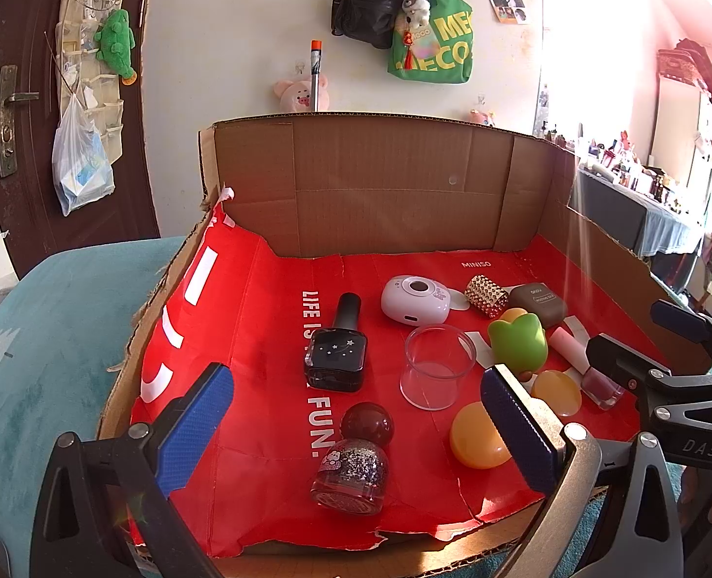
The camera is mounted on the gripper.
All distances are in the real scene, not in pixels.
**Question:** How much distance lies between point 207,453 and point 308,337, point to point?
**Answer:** approx. 10.8 centimetres

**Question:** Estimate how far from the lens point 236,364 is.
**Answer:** approx. 16.1 centimetres

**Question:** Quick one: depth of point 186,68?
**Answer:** approx. 77.7 centimetres

